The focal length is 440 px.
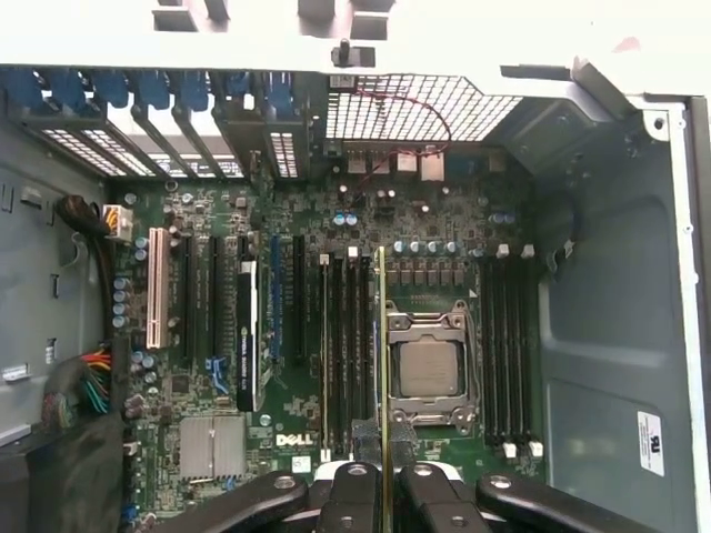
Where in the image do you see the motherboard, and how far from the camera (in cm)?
(290, 368), 32.7 cm

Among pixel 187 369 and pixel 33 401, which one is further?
pixel 187 369

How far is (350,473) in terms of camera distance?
118 millimetres

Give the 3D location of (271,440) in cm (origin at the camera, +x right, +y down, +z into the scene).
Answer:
(-6.0, 12.3, 32.2)

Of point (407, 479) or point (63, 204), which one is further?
point (63, 204)

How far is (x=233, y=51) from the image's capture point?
18.8 centimetres

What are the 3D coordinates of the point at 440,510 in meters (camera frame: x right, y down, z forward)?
(0.019, 0.052, 0.095)

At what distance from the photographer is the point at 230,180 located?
1.098 ft

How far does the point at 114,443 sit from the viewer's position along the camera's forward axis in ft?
0.914

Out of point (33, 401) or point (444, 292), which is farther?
point (444, 292)

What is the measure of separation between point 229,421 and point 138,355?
0.261ft

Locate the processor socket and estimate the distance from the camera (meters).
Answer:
(428,370), 0.328 meters

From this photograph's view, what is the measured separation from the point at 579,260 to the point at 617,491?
0.474ft

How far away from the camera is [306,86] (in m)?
0.214

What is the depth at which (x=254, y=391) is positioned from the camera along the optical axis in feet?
0.843

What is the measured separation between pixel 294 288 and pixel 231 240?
6.0 centimetres

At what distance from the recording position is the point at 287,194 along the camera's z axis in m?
0.338

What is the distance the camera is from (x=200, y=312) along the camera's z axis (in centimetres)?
32.5

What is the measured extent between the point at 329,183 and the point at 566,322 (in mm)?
204
